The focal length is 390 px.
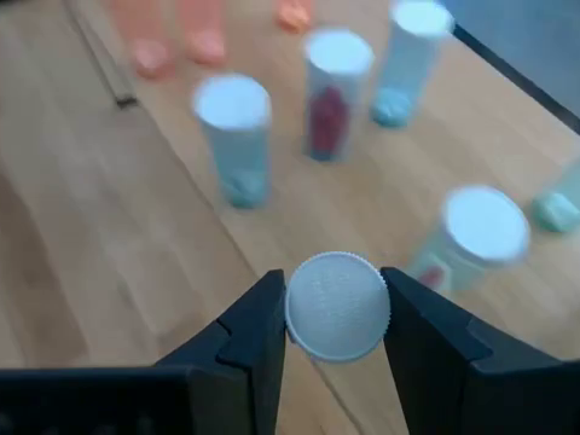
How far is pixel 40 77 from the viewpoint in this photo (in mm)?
430

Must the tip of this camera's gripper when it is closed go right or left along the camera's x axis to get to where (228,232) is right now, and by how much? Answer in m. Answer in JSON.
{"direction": "left", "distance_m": 0.042}

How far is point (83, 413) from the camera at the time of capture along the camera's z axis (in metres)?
0.04

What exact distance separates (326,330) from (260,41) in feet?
0.70

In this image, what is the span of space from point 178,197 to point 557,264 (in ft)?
0.97

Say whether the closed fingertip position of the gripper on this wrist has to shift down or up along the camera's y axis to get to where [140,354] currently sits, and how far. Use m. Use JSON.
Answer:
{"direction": "down", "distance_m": 0.086}

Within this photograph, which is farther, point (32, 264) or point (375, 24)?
point (32, 264)

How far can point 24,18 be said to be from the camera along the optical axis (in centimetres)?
47.4

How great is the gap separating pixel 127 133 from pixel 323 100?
29.3cm

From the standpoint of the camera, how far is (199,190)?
0.651ft

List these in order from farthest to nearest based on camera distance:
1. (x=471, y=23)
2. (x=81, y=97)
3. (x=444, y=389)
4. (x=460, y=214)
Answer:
(x=471, y=23), (x=81, y=97), (x=460, y=214), (x=444, y=389)

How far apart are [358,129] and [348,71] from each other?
0.07 metres

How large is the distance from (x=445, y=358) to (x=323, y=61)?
124 millimetres

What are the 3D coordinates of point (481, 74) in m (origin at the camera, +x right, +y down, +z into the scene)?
(0.119, -0.089, 0.239)

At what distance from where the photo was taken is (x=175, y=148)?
20.9 centimetres

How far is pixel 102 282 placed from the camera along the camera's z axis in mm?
325

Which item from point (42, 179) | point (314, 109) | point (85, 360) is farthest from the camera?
point (42, 179)

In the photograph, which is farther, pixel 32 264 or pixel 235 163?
pixel 32 264

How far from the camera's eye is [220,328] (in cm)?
7.2

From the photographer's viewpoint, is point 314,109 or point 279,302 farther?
point 314,109

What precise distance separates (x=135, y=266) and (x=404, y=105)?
25.0cm

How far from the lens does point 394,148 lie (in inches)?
8.36

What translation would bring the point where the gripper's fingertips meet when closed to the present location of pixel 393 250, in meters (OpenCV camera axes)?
(0.036, -0.003, 0.075)

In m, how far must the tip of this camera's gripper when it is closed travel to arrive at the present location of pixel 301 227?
0.08

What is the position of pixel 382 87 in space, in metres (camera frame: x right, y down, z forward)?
(0.049, -0.069, 0.205)

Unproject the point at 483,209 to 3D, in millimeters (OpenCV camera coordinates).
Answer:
(63, -3, 125)

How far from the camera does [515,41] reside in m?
1.76
